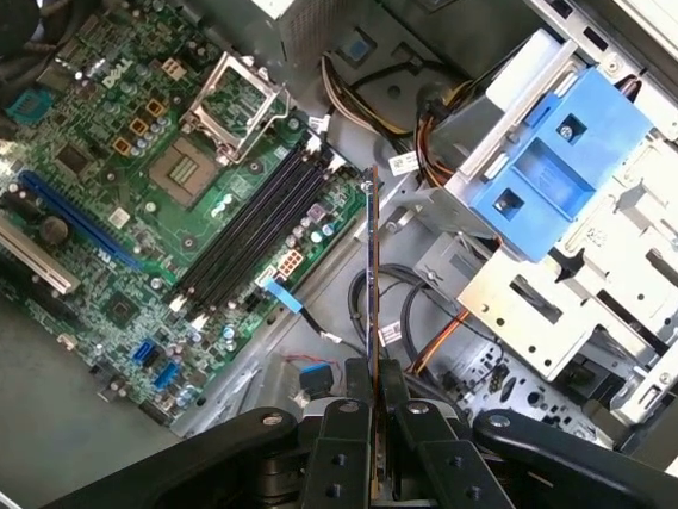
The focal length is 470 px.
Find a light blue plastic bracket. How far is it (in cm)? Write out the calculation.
Pixel: (554, 165)
Opposite edges: (497, 232), (616, 89)
Span in pixels = √((616 - 497)² + (232 - 89)²) = 186 px
Actual span ≈ 8.3 cm
Depth = focal length × actual span / span in pixels = 470 × 8.3 / 186 = 21.0 cm
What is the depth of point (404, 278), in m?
0.361
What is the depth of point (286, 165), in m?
0.348
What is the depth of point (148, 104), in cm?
34.0
